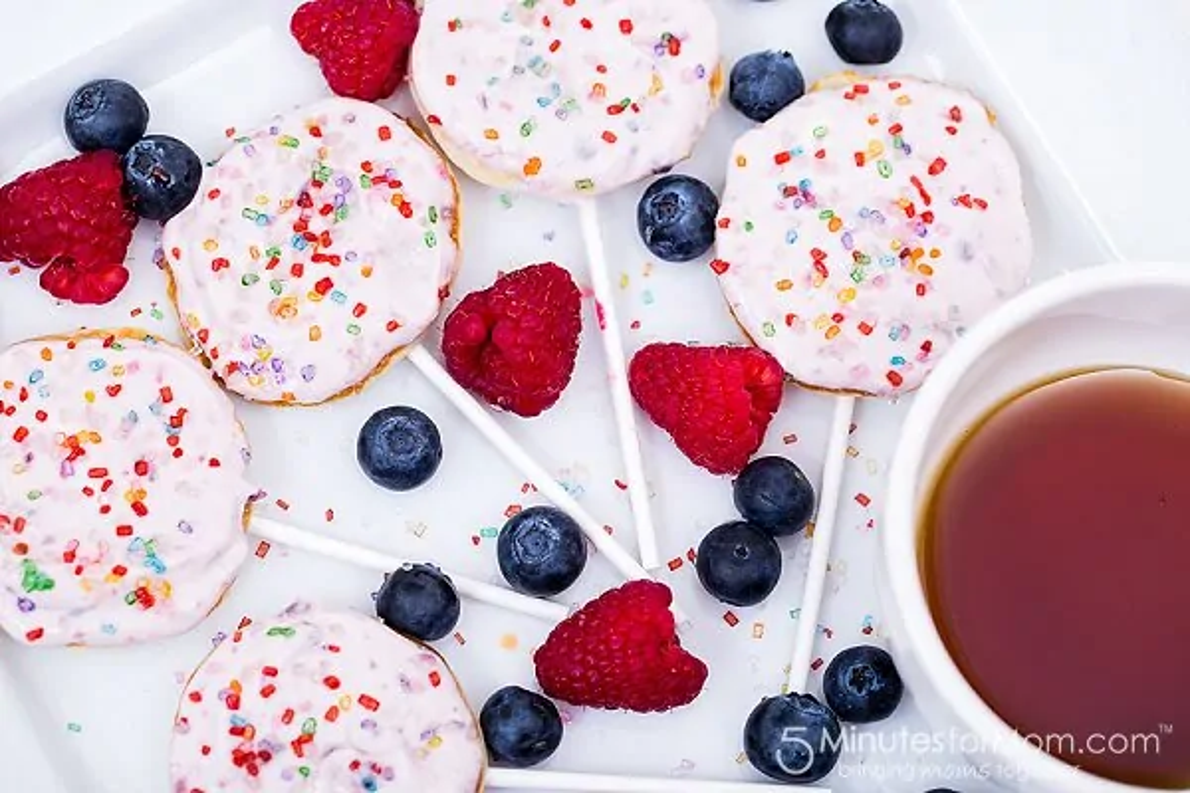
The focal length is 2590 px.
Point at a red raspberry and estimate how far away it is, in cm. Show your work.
Pixel: (621, 655)
Edge pixels: (534, 657), (701, 661)
Apparent span = √((701 - 534)² + (661 - 657)²) = 167 px
Real span ≈ 2.8 cm
Depth = focal length × real span / apparent span = 2590 × 2.8 / 167 = 43.4 cm
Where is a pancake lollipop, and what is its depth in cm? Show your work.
Pixel: (867, 248)
Edge pixels: (790, 688), (909, 82)
Apparent span = √((909 - 790)² + (688 - 82)²) = 618 px
Real span ≈ 10.9 cm
Depth = focal length × real span / apparent span = 2590 × 10.9 / 618 = 45.7 cm
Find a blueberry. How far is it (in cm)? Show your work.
Pixel: (792, 738)
Edge pixels: (744, 728), (839, 750)
Apparent span = √((839 - 744)² + (750 - 728)²) = 98 px
Real span ≈ 1.6 cm
Depth = focal length × real span / apparent span = 2590 × 1.6 / 98 = 42.3 cm
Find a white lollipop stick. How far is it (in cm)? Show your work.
Pixel: (619, 383)
Edge pixels: (584, 201), (651, 566)
Apparent span = √((651 - 584)² + (566 - 201)²) = 371 px
Real span ≈ 6.5 cm
Depth = focal length × real span / apparent span = 2590 × 6.5 / 371 = 45.4 cm
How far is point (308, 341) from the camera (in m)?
0.45
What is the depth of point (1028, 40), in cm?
47.7
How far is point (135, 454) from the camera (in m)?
0.44
